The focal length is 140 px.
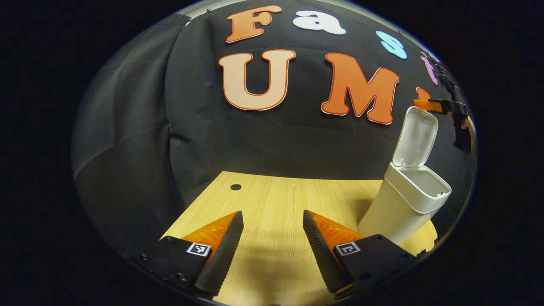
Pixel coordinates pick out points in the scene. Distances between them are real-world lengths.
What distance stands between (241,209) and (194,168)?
0.955 ft

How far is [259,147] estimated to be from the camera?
59.3 cm

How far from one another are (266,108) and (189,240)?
505mm

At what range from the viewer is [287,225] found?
0.421m

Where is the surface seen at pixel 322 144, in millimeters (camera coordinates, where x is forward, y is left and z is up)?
(550, -216, 53)

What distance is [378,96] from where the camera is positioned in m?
0.382

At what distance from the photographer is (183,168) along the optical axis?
1.582 feet

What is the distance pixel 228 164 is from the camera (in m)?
0.660

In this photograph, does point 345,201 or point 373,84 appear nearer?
point 373,84

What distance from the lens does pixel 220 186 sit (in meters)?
0.590

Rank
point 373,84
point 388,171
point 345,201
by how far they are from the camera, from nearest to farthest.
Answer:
point 388,171, point 373,84, point 345,201

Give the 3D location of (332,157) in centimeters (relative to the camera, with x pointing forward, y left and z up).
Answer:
(57.6, -27.8, -0.7)

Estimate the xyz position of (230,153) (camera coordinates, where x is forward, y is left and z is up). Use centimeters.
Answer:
(62.3, 19.9, 1.1)

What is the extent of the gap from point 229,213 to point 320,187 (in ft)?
1.440

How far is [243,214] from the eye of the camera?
45.4 centimetres

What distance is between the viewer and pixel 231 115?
1.703 feet

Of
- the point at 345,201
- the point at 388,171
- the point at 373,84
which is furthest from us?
the point at 345,201

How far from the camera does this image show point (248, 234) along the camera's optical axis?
1.213 ft

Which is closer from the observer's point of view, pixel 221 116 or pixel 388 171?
pixel 388 171

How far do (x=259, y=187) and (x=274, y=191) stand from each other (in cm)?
7.2

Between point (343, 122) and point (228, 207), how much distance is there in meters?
0.595

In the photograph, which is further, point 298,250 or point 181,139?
point 181,139

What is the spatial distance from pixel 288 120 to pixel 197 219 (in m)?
0.548
